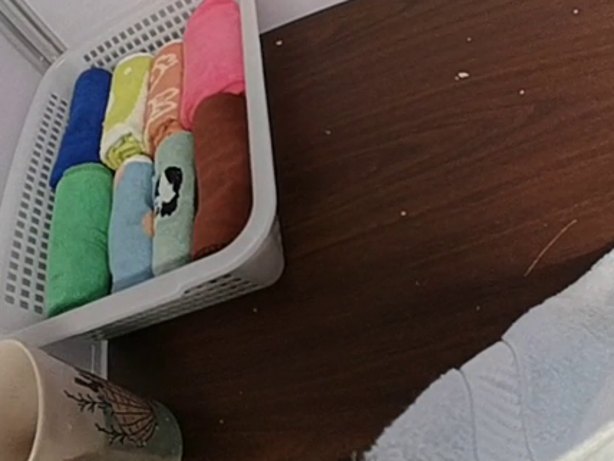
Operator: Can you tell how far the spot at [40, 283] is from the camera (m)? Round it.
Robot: 0.38 m.
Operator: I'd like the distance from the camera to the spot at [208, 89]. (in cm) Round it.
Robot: 37 cm, roughly.
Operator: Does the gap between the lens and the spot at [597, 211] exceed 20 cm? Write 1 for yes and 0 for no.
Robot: 1
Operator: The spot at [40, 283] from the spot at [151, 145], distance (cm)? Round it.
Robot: About 16 cm, straight-line.
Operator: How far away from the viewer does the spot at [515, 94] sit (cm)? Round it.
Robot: Its depth is about 36 cm.
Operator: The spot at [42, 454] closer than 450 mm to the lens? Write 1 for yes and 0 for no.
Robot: 1
